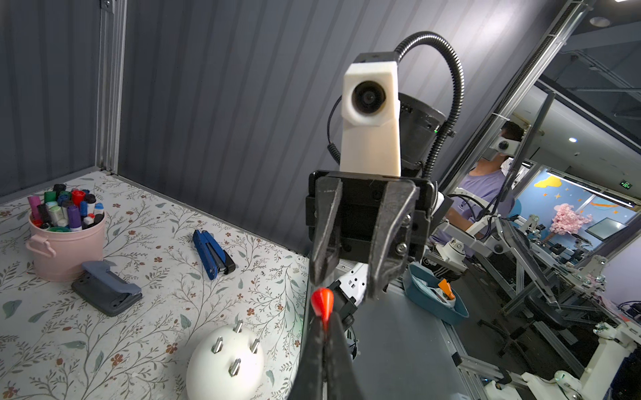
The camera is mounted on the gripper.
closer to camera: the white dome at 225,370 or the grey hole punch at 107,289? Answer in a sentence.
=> The closer one is the white dome.
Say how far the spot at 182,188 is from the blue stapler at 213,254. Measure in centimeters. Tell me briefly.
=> Close to 31.0 centimetres.
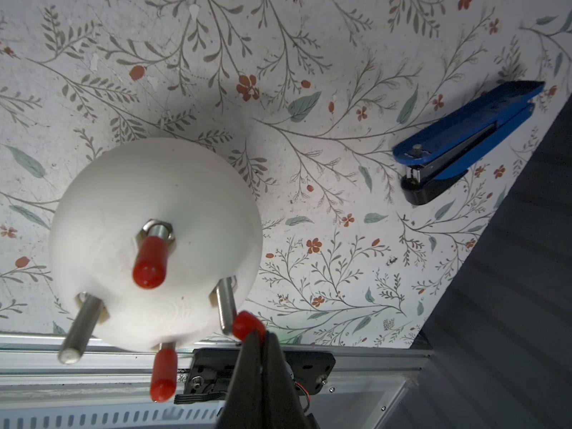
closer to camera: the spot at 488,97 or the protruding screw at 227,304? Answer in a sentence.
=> The closer one is the protruding screw at 227,304.
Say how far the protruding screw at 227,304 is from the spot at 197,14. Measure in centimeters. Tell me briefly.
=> Close to 17.8 centimetres.
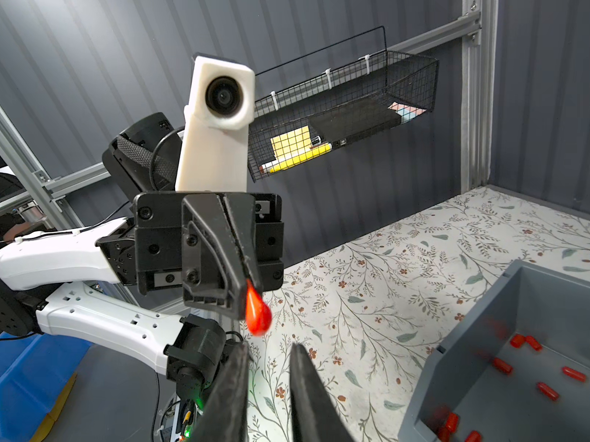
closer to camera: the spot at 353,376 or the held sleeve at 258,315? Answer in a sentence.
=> The closer one is the held sleeve at 258,315.
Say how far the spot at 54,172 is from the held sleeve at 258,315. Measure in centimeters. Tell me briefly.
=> Close to 66.6 centimetres.
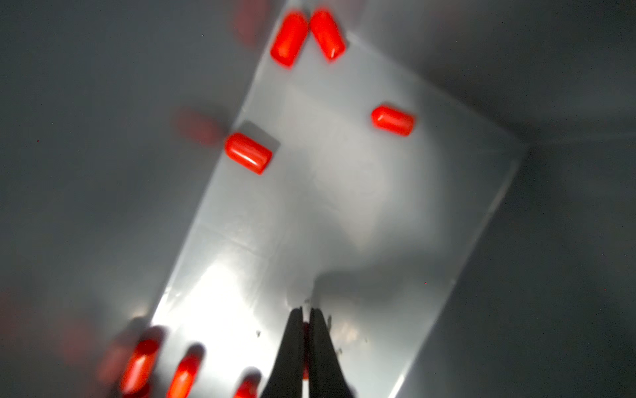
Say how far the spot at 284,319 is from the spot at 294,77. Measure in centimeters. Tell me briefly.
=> Close to 10.3 centimetres.
